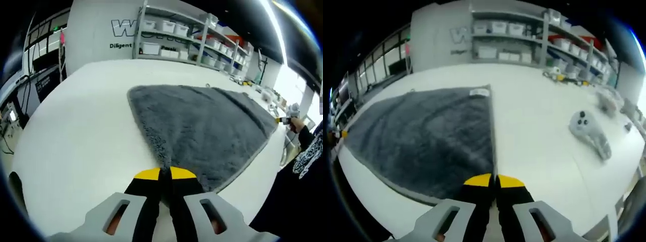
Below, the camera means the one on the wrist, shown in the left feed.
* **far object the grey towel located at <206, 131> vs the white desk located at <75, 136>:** the grey towel
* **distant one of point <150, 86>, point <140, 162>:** point <150, 86>
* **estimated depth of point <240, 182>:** 11 centimetres
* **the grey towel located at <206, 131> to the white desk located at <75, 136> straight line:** 24 centimetres
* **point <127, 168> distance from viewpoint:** 12 centimetres
